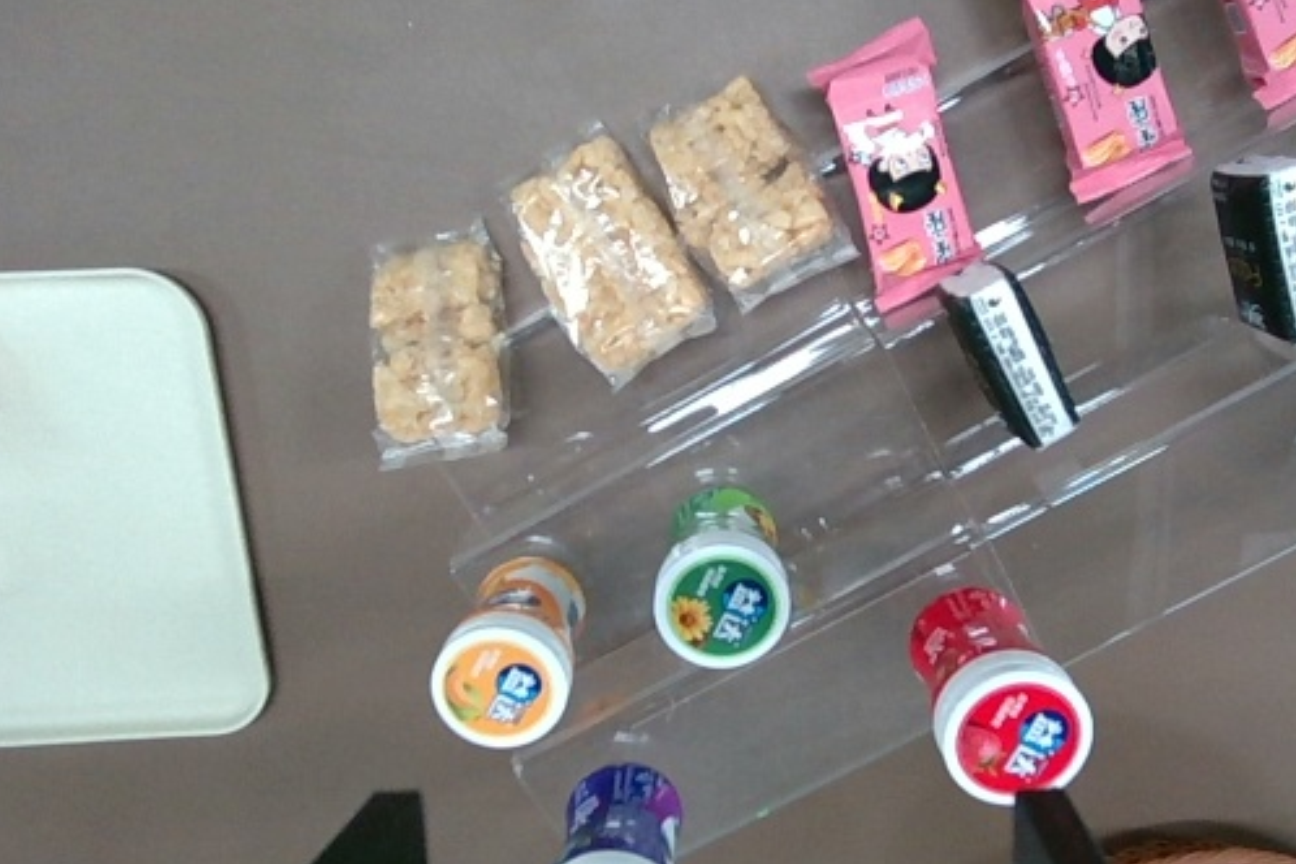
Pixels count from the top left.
Jaw opening for the green-rimmed label at (719, 599)? Say it as you would aloud. Four centimetres.
Estimate how far from the lens the green-rimmed label at (719, 599) is. Say it as you would aloud. Forty centimetres.
